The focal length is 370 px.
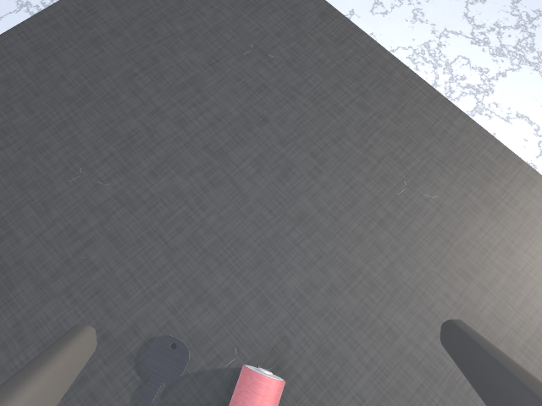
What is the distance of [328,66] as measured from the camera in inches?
11.84

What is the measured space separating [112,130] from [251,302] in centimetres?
16.2

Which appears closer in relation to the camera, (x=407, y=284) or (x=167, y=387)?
(x=167, y=387)

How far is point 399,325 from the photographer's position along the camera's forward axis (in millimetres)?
238

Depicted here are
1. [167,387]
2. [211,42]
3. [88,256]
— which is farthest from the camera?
[211,42]

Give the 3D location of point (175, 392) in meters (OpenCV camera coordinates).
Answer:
(-0.057, 0.113, 0.220)

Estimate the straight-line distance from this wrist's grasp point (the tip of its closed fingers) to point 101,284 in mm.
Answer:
166

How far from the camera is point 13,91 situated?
0.281 m

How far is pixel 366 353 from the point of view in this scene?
23.2 centimetres

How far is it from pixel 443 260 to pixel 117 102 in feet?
0.865

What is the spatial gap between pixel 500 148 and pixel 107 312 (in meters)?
0.304

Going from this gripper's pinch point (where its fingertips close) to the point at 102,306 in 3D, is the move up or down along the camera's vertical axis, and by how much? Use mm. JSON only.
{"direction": "down", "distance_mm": 25}

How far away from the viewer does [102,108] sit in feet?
0.918

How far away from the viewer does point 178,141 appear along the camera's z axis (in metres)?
0.273

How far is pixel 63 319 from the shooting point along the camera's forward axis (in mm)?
231

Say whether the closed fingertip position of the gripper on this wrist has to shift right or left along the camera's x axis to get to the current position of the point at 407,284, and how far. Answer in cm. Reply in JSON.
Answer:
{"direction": "right", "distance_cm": 9.2}

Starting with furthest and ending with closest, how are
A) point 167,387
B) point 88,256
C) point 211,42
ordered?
point 211,42 → point 88,256 → point 167,387

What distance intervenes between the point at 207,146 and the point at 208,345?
13.7 centimetres

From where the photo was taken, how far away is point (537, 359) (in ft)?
0.769

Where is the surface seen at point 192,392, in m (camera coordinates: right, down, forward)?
(-0.047, 0.113, 0.221)

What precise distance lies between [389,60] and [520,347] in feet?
0.752

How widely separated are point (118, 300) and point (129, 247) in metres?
0.035

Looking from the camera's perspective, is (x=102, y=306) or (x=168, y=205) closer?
(x=102, y=306)

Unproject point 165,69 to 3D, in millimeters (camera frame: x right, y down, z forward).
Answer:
(-84, -106, 293)

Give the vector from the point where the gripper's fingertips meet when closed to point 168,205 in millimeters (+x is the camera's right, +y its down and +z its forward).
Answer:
(-71, -39, 143)

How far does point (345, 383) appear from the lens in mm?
226
